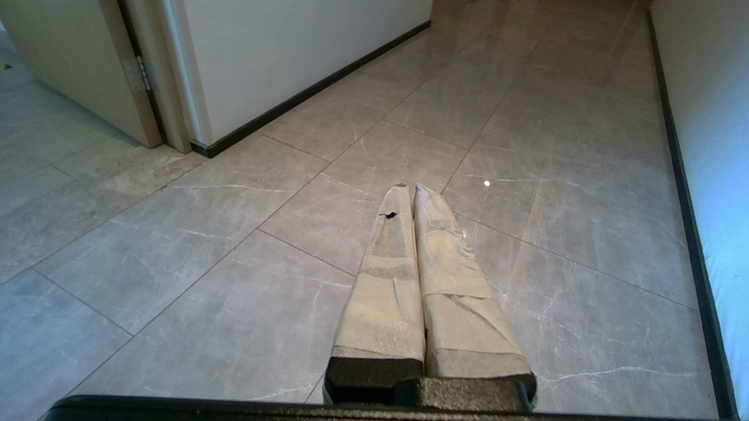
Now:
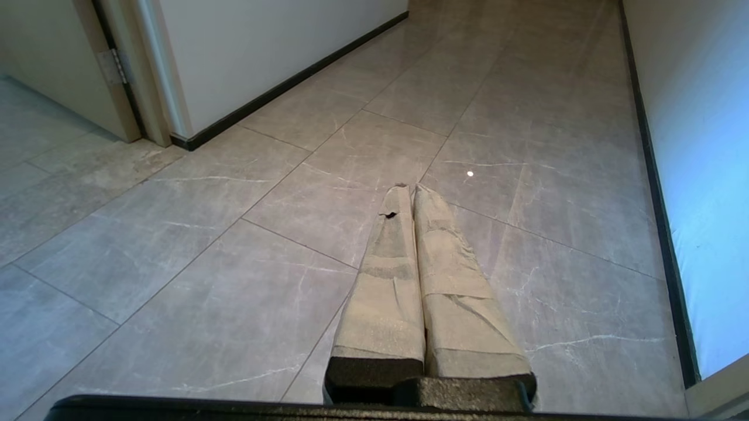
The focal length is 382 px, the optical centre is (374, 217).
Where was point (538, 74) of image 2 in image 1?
[563, 87]
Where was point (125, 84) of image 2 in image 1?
[148, 91]
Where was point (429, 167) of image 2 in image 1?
[449, 181]
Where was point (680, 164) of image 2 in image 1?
[715, 186]
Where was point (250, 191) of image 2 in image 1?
[268, 201]
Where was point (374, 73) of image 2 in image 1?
[395, 83]
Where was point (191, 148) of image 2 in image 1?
[210, 156]
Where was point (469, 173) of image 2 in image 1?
[489, 188]
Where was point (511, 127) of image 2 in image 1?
[534, 141]
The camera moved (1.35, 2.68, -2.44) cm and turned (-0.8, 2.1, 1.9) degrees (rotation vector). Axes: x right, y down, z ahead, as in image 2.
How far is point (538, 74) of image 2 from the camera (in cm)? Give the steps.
Match in image 1: (563, 87)
Lens distortion: small
Corrected for the turn = (563, 87) rotated by (0.8, -2.1, -1.9) degrees = (542, 77)
Disparity in x = 542 - 538 = 4 px, too small to triangulate
Estimated depth ≈ 220.6 cm
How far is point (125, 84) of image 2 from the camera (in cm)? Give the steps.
Match in image 1: (148, 91)
Lens distortion: small
Corrected for the turn = (148, 91) rotated by (0.8, -2.1, -1.9) degrees = (123, 90)
Disparity in y = 90 - 84 = 6 px, too small to triangulate
Estimated depth ≈ 120.1 cm
